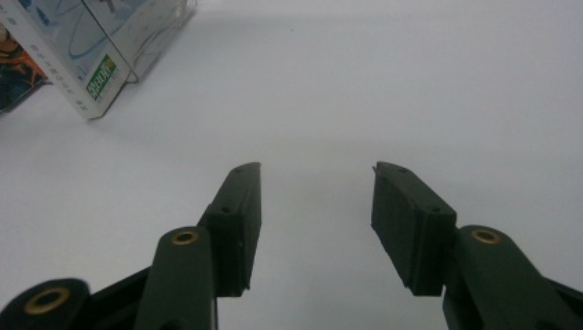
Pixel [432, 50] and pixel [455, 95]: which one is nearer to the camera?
From the camera's viewpoint, the closer of pixel [432, 50] and pixel [455, 95] is pixel [455, 95].
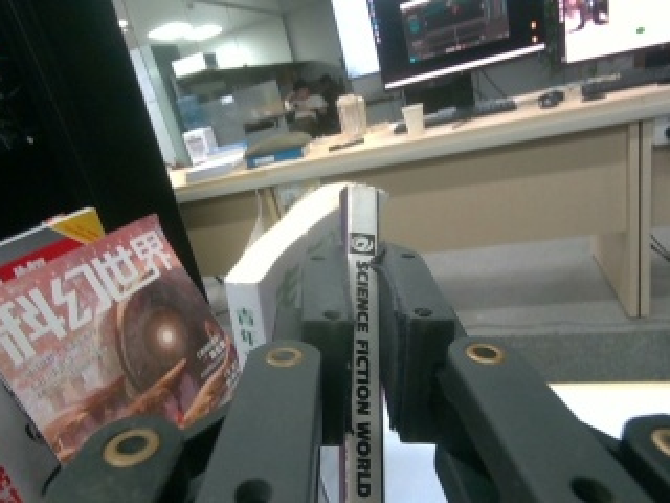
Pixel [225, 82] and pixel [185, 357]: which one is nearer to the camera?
From the camera's viewpoint, the closer of pixel [225, 82] and pixel [185, 357] is pixel [185, 357].
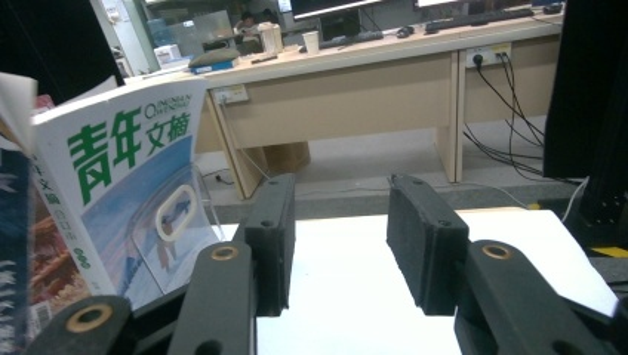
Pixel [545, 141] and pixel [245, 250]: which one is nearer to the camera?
From the camera's viewpoint, the closer of pixel [545, 141] and pixel [245, 250] is pixel [245, 250].
